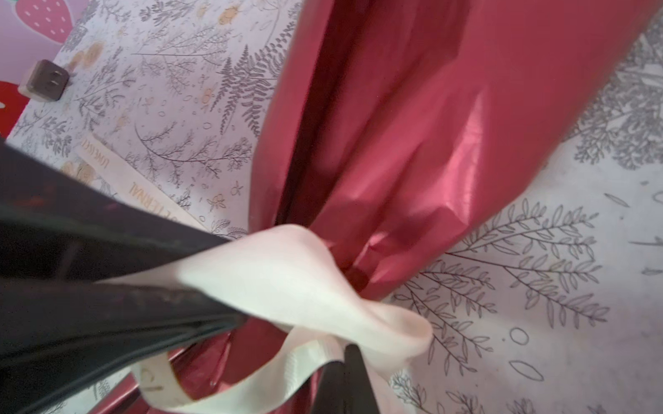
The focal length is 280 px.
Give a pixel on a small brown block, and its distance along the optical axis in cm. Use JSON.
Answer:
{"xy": [46, 80], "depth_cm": 36.0}

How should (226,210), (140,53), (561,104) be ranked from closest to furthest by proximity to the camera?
(561,104), (226,210), (140,53)

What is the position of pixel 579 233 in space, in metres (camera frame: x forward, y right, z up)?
(0.109, 0.101, -0.010)

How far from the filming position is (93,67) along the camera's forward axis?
0.358 m

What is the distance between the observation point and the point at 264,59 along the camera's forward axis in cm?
22.3

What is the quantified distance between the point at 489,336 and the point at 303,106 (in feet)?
0.382

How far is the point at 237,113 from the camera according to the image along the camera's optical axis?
0.220 meters

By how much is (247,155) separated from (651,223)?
21.2 cm

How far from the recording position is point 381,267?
10.4 cm

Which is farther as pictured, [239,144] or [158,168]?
[158,168]

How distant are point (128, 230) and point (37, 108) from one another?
1.626 ft

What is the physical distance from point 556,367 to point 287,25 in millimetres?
256

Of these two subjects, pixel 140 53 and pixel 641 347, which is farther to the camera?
pixel 140 53

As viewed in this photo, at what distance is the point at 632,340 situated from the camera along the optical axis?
0.312 ft

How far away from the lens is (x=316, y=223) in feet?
0.336

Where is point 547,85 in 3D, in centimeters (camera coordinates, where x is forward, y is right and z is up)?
(8.9, 7.2, 3.8)

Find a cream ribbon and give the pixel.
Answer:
[274,275]

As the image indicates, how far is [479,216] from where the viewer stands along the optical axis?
0.312 ft

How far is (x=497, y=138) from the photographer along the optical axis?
8.9cm
